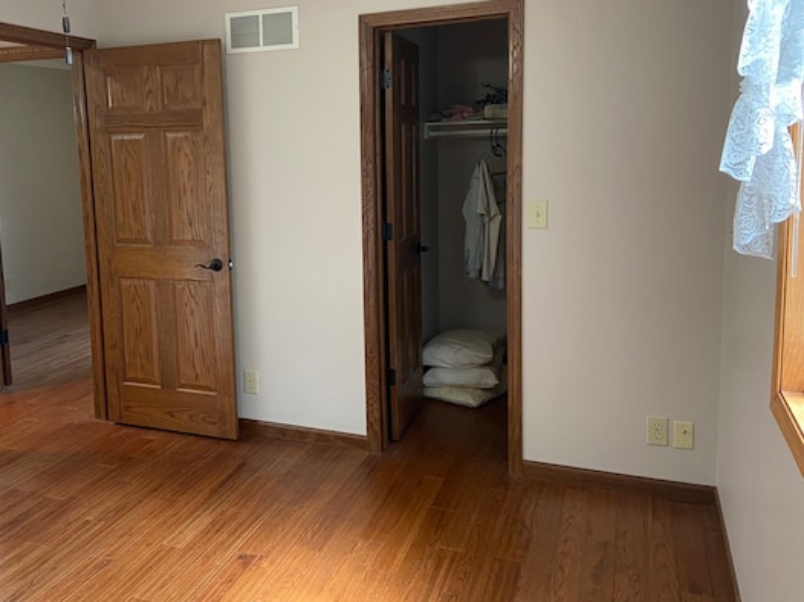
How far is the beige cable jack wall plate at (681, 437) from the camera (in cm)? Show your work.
Edges: (682, 420), (683, 450)
Actual size ~ 11.9 cm
Size in pixels = sqrt((683 - 682)**2 + (450 - 420)**2) = 30 px
Focal length ~ 700 px
Depth = focal length * actual size / size in pixels = 700 * 11.9 / 30 = 277.7 cm
